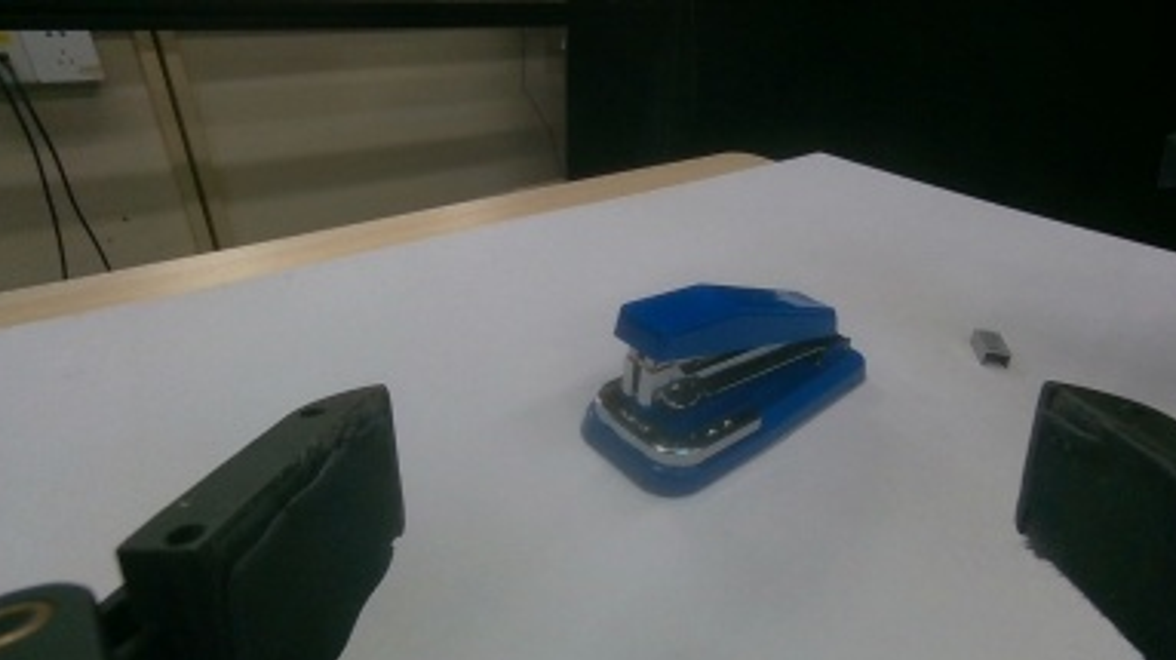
Operator: In Hebrew reading order, which of the blue stapler or the small grey block @ <990, 345> would be read last?
(a) the blue stapler
(b) the small grey block
Robot: a
Operator: If a scanner read the photo column by column starting from the right, which would it reach first: the blue stapler or the small grey block @ <990, 345>?
(a) the small grey block
(b) the blue stapler
Robot: a
